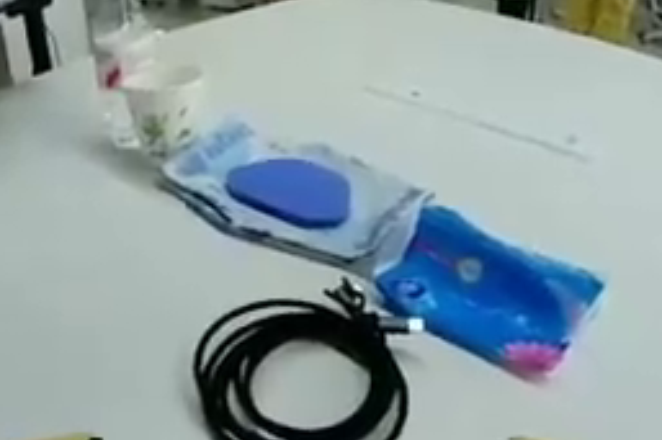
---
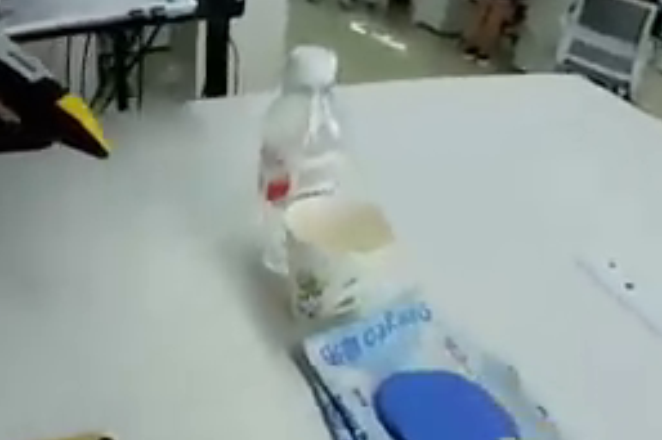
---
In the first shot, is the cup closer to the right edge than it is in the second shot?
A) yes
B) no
B
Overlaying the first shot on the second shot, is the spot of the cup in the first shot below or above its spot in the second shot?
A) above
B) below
A
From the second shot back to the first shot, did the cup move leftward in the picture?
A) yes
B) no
A
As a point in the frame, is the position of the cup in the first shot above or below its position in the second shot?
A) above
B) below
A
